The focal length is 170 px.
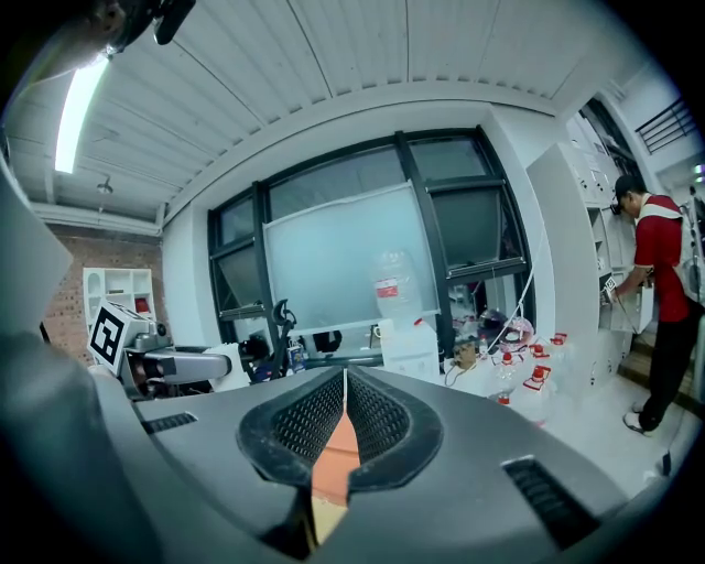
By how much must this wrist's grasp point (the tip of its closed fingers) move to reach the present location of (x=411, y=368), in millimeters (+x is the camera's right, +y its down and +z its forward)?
(334, 411, 723)

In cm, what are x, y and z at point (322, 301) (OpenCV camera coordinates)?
(-27.9, 16.5, 155.9)

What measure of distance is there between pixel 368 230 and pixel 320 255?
1.648 ft

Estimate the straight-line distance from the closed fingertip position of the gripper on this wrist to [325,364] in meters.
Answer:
1.674

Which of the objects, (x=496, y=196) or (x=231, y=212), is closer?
(x=496, y=196)

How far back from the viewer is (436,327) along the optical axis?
137.0cm

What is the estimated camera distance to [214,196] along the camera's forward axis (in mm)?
1580

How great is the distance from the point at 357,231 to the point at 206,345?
2.138m

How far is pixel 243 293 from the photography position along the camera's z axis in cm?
177.8

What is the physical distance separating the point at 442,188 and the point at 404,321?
1.188 m

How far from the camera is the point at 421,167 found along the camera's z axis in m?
1.373

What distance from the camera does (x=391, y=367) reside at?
85.1 centimetres

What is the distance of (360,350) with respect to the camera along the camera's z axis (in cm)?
162.9

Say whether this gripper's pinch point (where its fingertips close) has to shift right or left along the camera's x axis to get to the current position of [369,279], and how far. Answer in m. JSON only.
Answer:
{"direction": "right", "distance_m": 0.165}

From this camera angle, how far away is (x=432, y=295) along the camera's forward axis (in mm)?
1372

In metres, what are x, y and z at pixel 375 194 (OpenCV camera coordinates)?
(0.216, -0.829, 1.426)

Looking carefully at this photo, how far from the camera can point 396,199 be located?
139.6 centimetres

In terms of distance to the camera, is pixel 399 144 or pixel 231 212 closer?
pixel 399 144

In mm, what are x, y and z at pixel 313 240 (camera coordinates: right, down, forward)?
(-368, -416, 1550)

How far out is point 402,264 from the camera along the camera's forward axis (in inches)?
34.39

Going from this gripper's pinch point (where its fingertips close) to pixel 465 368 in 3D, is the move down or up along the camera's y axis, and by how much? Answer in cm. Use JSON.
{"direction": "down", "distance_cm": 57.4}

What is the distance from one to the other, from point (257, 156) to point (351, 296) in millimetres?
1695

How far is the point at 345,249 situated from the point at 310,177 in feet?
3.076

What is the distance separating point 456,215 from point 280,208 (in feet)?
5.954

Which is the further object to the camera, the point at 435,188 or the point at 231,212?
the point at 231,212
